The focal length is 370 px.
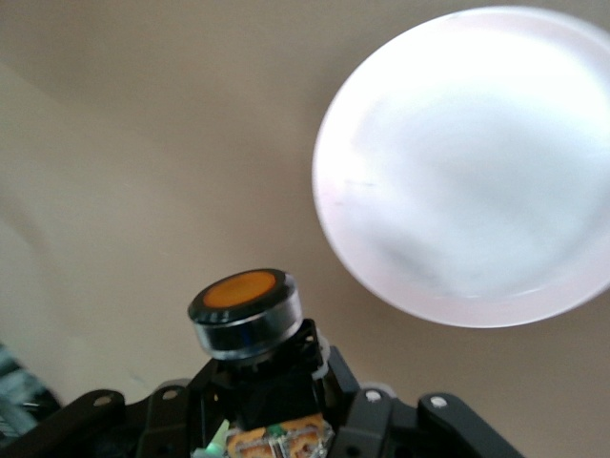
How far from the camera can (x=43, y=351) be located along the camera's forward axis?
2.032ft

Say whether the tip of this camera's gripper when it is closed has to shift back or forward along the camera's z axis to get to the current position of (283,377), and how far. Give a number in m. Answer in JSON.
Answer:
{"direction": "back", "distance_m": 0.043}

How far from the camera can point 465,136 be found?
0.21 meters

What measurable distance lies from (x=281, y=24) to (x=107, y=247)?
0.32 meters

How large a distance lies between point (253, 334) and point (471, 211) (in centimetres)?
16.4

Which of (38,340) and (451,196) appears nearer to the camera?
(451,196)

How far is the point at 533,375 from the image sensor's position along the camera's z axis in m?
0.25

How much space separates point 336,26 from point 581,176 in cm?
16.3

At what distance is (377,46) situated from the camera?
22.0cm

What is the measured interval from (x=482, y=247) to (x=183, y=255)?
27.1 cm

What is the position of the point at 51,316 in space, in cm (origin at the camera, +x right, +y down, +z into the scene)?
(-38.9, 13.0, 55.7)

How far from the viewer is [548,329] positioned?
235mm

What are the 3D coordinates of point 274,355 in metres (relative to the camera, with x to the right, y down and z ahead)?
(-0.011, 0.042, 0.125)

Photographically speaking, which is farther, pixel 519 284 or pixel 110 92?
pixel 110 92

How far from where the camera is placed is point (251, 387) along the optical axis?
119 millimetres

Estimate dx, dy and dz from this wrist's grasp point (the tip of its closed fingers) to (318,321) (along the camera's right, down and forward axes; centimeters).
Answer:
(2.1, 1.8, 15.5)

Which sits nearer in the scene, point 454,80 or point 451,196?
point 454,80

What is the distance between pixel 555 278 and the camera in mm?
214

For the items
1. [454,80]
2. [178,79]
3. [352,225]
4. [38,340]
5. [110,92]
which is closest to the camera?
[454,80]

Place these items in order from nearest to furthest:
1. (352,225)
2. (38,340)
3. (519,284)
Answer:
(519,284) → (352,225) → (38,340)

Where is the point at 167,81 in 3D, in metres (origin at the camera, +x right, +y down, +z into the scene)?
(-0.114, -0.122, 0.299)

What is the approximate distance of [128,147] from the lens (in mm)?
347

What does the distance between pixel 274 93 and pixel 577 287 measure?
225mm

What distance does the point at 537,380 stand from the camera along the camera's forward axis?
0.819 ft

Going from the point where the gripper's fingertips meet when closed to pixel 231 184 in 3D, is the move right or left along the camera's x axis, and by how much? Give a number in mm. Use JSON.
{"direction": "left", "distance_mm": 53}

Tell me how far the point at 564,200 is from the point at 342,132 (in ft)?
0.43

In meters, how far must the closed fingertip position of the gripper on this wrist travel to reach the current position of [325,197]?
0.13
